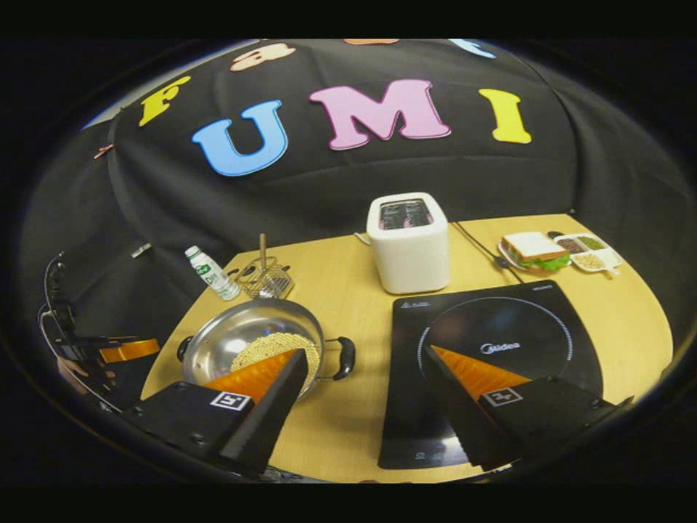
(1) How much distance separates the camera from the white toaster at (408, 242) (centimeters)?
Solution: 30.7 cm
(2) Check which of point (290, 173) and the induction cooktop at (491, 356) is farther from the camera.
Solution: point (290, 173)
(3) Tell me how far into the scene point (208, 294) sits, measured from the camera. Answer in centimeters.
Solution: 66.5 cm
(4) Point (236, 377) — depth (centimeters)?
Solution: 9.1 cm
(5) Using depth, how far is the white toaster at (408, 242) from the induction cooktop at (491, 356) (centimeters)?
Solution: 21.0 cm
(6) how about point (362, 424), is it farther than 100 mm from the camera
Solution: yes
